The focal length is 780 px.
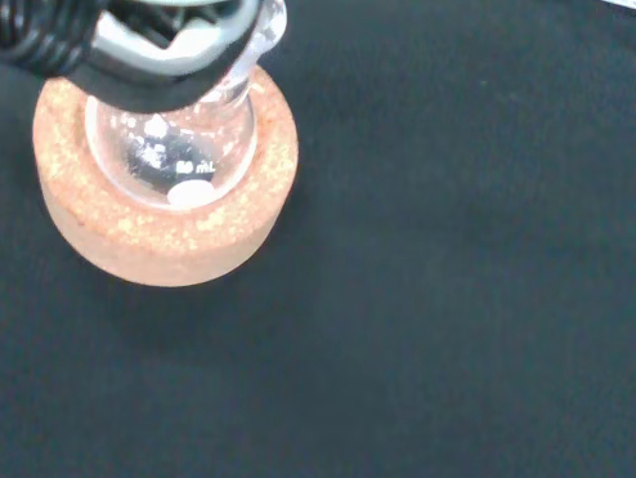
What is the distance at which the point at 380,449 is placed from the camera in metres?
0.247

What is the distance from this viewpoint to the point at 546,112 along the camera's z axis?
314mm

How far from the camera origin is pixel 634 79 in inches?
13.07

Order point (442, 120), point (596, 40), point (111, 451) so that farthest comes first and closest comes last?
point (596, 40) → point (442, 120) → point (111, 451)

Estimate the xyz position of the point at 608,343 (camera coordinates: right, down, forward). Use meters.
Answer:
(0.103, 0.037, 0.282)

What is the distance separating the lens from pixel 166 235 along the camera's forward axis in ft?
0.741

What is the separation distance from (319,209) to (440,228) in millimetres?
45

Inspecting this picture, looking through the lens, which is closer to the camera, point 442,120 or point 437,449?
point 437,449

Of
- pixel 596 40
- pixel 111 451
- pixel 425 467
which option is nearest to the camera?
pixel 111 451

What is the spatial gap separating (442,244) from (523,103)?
7.3cm

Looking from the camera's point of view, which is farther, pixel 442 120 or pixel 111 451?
pixel 442 120

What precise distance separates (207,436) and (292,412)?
27 millimetres

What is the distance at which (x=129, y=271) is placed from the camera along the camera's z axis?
0.786 ft

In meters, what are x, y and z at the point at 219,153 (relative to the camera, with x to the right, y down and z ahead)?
(-0.028, -0.025, 0.228)

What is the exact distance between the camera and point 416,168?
29.0cm

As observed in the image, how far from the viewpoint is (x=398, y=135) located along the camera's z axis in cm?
29.3

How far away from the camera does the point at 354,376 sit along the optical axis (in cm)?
25.4

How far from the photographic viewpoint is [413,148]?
293 mm

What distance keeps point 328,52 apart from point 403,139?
0.044 m

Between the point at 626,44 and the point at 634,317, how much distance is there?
0.122 metres

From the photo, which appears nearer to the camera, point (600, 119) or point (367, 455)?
point (367, 455)

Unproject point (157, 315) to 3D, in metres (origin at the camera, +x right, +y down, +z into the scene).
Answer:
(-0.050, 0.024, 0.245)

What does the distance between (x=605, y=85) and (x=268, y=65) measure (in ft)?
0.459
